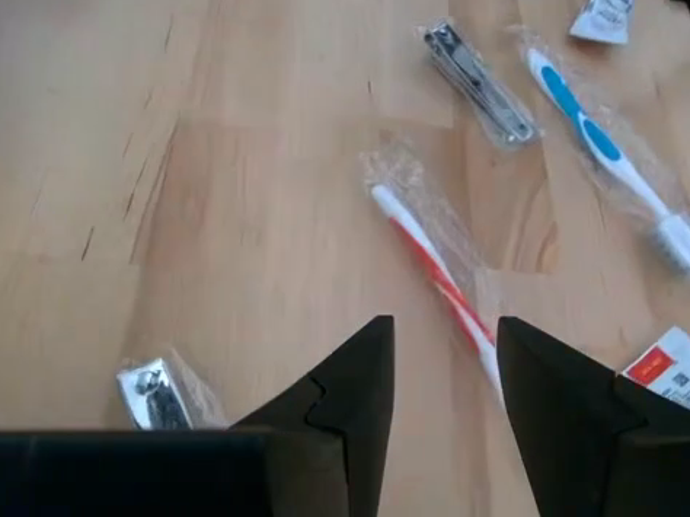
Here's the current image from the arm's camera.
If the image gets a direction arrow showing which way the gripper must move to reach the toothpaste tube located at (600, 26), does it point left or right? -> Right.
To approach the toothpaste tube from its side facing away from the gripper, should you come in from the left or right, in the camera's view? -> Right.
